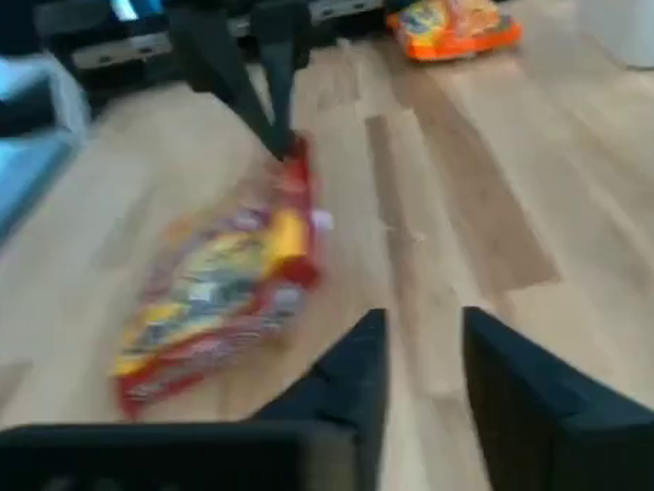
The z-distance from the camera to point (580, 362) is 19 cm.
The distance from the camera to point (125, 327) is 30 cm.
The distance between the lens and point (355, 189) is 34 cm.
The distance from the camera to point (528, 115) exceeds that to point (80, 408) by 9 cm.
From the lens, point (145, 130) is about 53 cm away.
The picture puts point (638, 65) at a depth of 35 cm.
